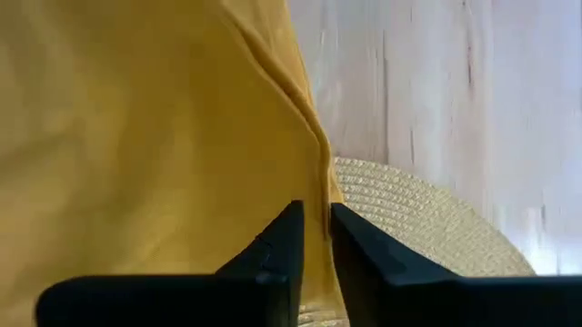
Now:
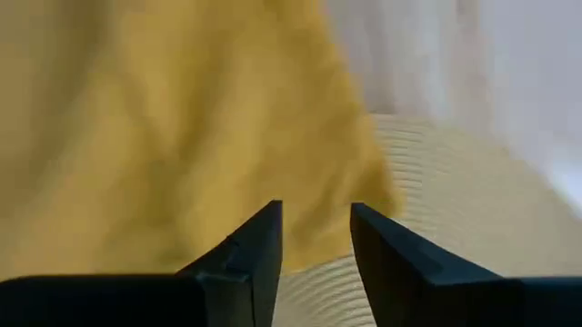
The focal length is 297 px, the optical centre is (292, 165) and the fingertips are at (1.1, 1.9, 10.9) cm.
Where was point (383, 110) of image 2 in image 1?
[367, 158]
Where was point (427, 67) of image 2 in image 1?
[428, 121]
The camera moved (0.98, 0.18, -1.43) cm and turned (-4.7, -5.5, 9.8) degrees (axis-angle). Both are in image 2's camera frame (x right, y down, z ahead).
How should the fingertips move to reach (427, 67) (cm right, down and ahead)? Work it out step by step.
Same point in image 1: (428, 121)
Lens distortion: small
Without the rotation = (428, 121) rotated by (4.7, 5.5, -9.8) degrees = (455, 66)
Disparity in x = 455 - 427 = 28 px
Pixels from centre = 455 - 292 = 163 px
Depth = (focal length · move right - pixels from centre · move ahead) / disparity = (297 · 0.98 - 163 · (-1.43)) / 28 = (291.06 - (-233.09)) / 28 = 524.15 / 28 = 18.7 cm
Right of the camera = (x - centre x) · depth / focal length = (427 - 292) · 18.7 / 297 = 8.5 cm
Down from the camera = (y - centre y) · depth / focal length = (67 - 165) · 18.7 / 297 = -6.2 cm
Offset = (right, down, depth) - fingertips = (8.5, -6.2, 18.7) - (1.1, 1.9, 10.9) = (7.4, -8.1, 7.8) cm
If I closed now, would that point be between the fingertips? no
